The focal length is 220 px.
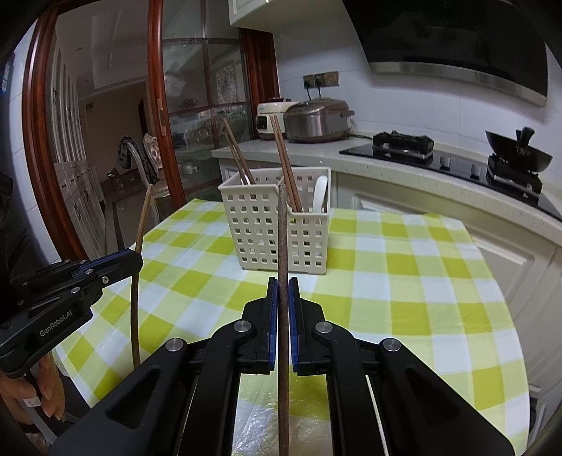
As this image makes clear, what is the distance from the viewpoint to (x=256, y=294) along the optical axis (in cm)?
31.2

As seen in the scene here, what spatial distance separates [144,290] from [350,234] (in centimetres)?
41.5

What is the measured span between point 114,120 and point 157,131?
4.478 metres

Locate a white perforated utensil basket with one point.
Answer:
[274,232]

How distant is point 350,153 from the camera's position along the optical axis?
650 mm

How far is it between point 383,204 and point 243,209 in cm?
46.1

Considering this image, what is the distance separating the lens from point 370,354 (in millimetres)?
66

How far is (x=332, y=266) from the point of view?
1.145ft

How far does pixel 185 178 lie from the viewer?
122.3 centimetres

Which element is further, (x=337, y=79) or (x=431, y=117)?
(x=337, y=79)

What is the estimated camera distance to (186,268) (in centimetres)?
37.5

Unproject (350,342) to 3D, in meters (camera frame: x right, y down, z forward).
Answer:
(0.024, 0.038, 0.066)

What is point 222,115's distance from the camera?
126.9 centimetres

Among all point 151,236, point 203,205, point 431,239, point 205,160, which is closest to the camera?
point 431,239

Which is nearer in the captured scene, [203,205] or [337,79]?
[203,205]

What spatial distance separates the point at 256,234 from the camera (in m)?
0.315

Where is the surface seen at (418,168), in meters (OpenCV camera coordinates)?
(0.372, -0.174, 0.493)

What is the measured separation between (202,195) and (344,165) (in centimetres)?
104.5
